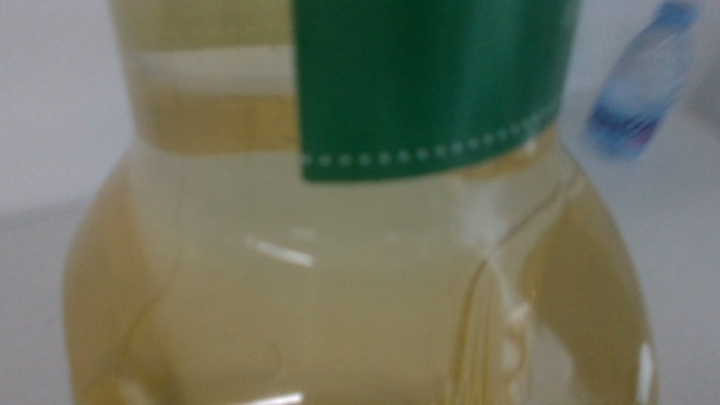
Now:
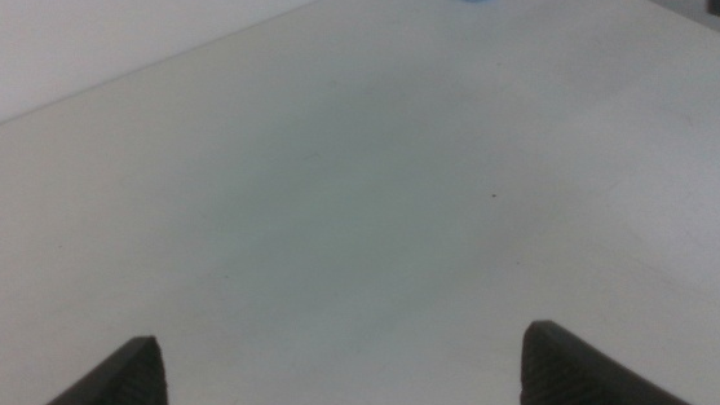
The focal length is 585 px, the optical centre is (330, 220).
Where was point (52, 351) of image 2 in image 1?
out of view
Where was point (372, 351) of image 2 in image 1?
out of view
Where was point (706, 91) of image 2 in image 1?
out of view
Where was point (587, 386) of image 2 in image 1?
on the gripper
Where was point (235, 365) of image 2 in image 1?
out of view
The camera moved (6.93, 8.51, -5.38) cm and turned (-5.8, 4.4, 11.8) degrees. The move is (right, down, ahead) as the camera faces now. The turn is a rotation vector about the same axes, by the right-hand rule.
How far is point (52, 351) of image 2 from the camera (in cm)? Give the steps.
Match in image 1: out of view, so can't triangulate
Depth by eye: about 40.5 cm
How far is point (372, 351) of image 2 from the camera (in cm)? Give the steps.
Match in image 1: out of view, so can't triangulate
Depth by eye: about 39.6 cm
